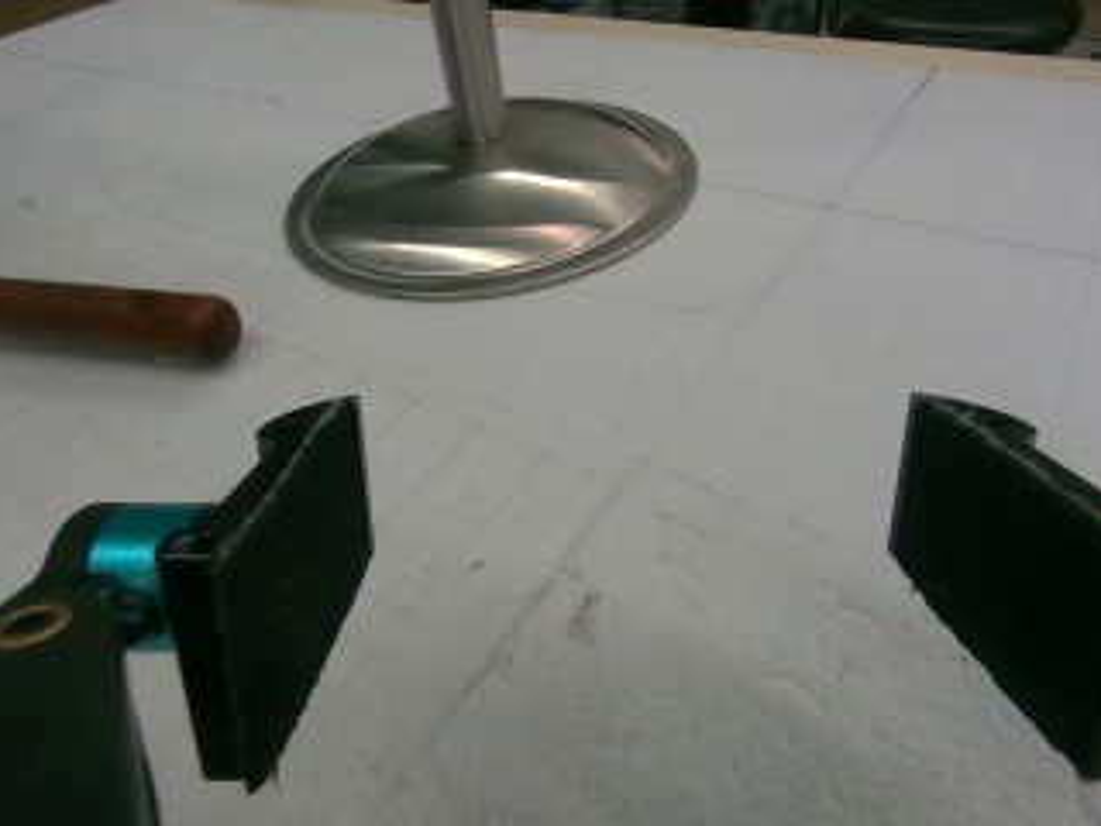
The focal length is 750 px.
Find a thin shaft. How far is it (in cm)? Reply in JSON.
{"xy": [455, 39], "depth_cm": 23.5}
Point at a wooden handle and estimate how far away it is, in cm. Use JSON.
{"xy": [180, 325], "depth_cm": 20.0}
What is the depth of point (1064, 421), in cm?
16.2
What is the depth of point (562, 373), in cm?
19.2
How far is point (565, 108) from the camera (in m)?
0.298
